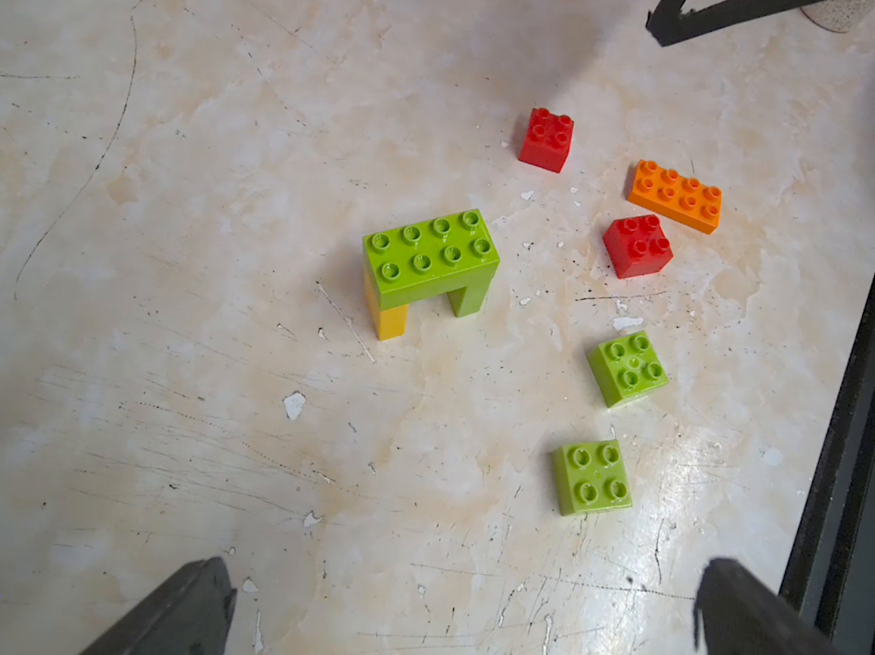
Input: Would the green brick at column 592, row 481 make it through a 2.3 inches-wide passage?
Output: Yes
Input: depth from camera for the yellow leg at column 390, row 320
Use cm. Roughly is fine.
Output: The depth is 27 centimeters.
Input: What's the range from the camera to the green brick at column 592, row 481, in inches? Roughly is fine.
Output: 10 inches or so.
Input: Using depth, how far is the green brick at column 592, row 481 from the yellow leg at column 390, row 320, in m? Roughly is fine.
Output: Looks like 0.13 meters.
